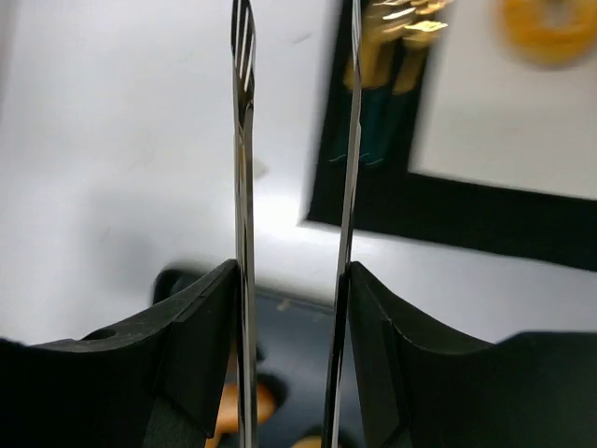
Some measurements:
Could you estimate how far point (265, 291) is from the camera (metres)? No need to be exact. -> around 0.44 m
please estimate depth for point (89, 149)
Give it in metres. No need to be exact. -> around 0.56 m
Where along the depth axis is point (363, 227), counting from the camera (metres)? No need to be exact. -> around 0.39 m
What is the depth value of point (65, 88) (metres)? No need to be exact. -> around 0.59 m
Less than 0.2 m from the camera: is that where point (327, 277) is? (yes/no) -> no
Where along the depth axis is point (397, 86), counting from the camera (metres)? No need to be exact. -> around 0.38 m
Could you tell me how far apart point (327, 277) and point (315, 245) really are (metres)? No need to be exact. -> around 0.04 m
Give me the range from the camera to point (315, 245). Give it in metres. No need to be exact. -> around 0.42 m
